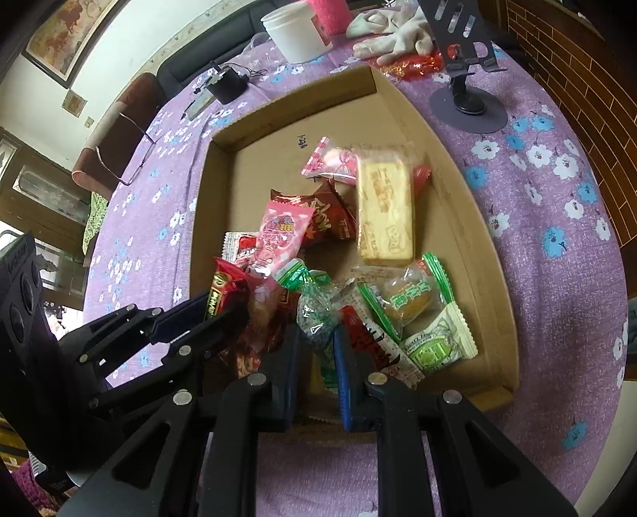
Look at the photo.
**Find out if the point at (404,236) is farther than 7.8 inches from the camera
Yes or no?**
no

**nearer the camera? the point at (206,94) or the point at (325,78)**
the point at (325,78)

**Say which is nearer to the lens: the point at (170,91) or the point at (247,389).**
the point at (247,389)

